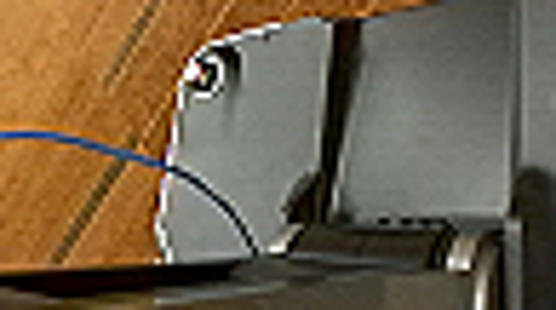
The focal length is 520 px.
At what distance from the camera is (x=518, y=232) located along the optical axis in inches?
14.28

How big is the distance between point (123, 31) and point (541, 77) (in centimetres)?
104.1

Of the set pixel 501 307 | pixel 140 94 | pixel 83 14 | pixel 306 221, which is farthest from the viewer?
pixel 83 14

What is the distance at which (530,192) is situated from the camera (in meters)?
0.397

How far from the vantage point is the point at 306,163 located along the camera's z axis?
542 mm

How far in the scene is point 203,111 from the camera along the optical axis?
655 mm

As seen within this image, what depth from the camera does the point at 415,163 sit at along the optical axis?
50.7 centimetres

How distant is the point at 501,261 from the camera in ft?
1.178

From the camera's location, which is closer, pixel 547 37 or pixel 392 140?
pixel 547 37

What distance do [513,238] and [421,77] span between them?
220 mm

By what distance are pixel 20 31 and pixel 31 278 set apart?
153.7cm

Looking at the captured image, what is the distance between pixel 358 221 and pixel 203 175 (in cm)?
20.4

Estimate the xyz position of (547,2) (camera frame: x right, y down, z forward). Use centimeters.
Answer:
(23.0, -13.0, 43.1)

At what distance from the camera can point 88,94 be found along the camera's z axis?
130.4cm

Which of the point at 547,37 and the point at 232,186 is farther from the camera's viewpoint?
the point at 232,186

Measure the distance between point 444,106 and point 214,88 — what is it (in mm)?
279

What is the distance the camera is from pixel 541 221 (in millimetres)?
382

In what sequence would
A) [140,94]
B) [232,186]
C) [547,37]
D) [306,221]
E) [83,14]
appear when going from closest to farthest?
[547,37] < [306,221] < [232,186] < [140,94] < [83,14]

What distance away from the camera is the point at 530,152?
1.341ft

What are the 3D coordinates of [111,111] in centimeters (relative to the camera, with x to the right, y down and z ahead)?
(-39.0, -10.2, 124.2)

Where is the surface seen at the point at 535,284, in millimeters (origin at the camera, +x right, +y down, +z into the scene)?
(187, 94, 366)

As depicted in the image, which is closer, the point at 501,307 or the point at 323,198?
the point at 501,307

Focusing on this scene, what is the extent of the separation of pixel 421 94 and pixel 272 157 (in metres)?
0.173
